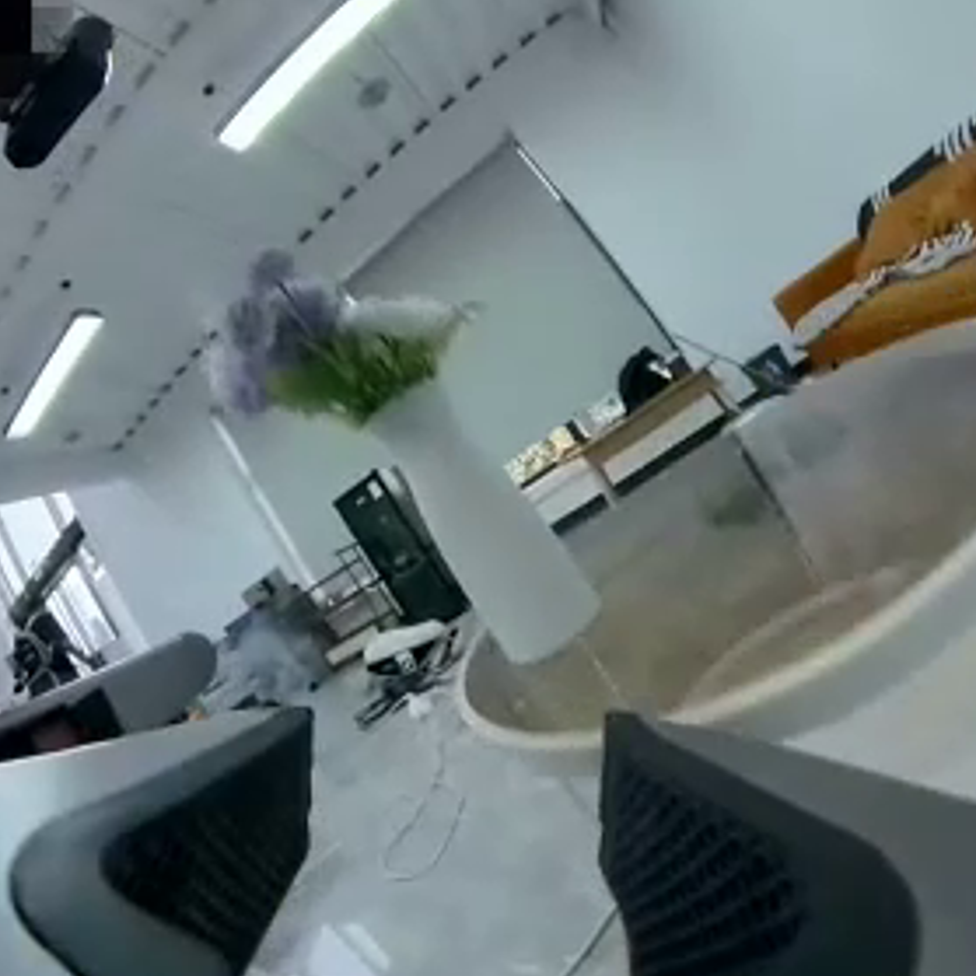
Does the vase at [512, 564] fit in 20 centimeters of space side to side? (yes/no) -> Yes.
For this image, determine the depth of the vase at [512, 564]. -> Roughly 38.9 centimeters from the viewpoint.
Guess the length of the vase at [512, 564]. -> 22.2 centimeters end to end.
